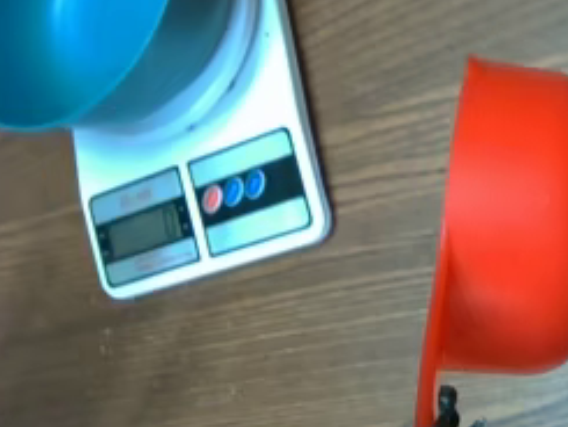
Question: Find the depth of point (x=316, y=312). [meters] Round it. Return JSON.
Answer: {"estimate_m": 0.41}

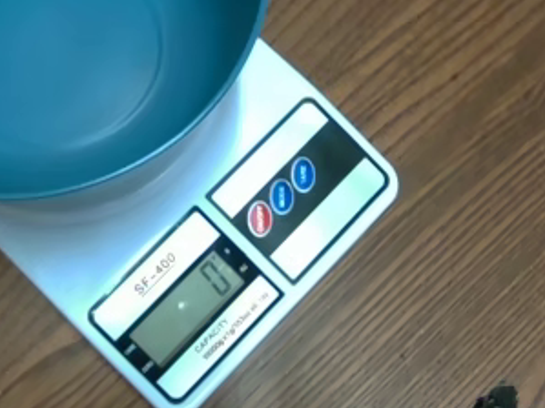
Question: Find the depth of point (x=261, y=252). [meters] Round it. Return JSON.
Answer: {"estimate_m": 0.26}

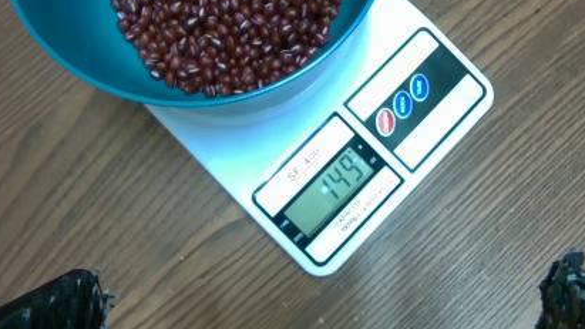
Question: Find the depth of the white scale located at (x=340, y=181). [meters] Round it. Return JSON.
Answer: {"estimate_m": 0.26}

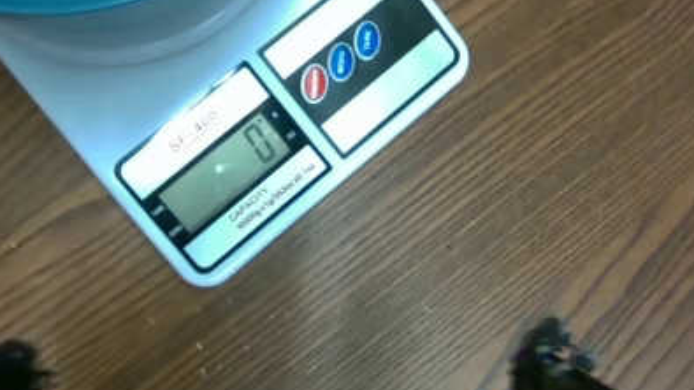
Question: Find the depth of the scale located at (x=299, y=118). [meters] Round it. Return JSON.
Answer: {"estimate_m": 0.23}

